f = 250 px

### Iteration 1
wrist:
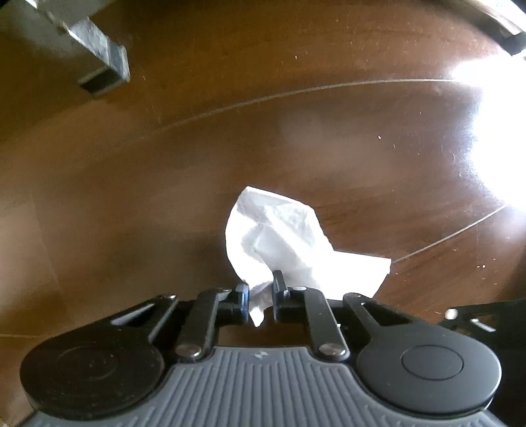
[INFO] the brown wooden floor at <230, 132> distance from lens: 16 cm

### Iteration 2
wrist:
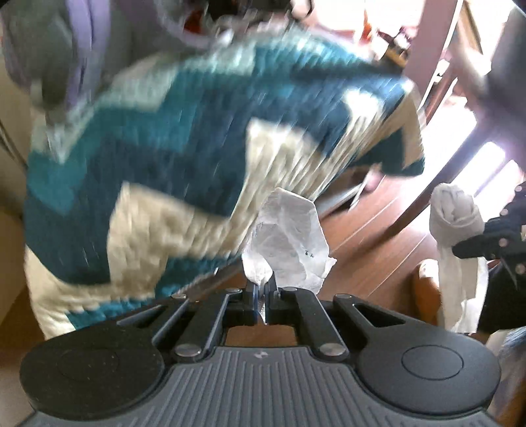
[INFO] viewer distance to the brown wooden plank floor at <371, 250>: 59 cm
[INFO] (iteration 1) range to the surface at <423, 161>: 16 cm
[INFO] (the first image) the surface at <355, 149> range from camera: 16 cm
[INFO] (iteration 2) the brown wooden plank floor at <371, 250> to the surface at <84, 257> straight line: 61 cm
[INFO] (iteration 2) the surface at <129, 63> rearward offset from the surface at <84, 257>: 13 cm
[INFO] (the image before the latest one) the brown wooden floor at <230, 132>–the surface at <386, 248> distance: 14 cm
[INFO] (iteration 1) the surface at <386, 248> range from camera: 17 cm
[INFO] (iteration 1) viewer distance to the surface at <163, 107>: 16 cm
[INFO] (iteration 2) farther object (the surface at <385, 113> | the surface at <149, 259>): the surface at <385, 113>
